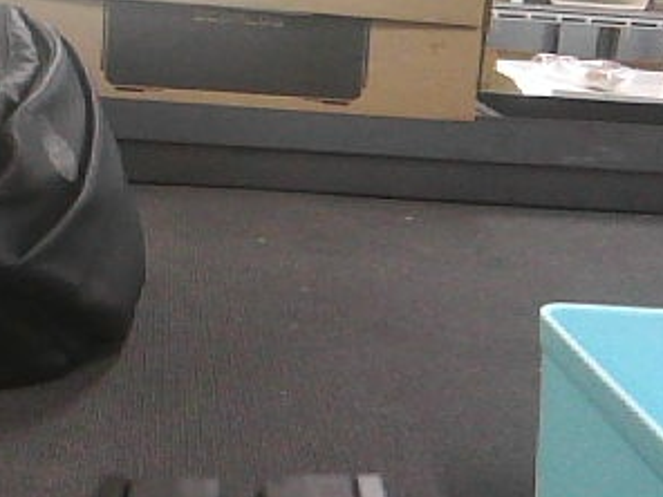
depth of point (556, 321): 428 millimeters
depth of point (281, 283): 749 millimeters
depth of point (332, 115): 978 millimeters
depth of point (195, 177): 976 millimeters
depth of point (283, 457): 506 millimeters
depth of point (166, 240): 817 millimeters
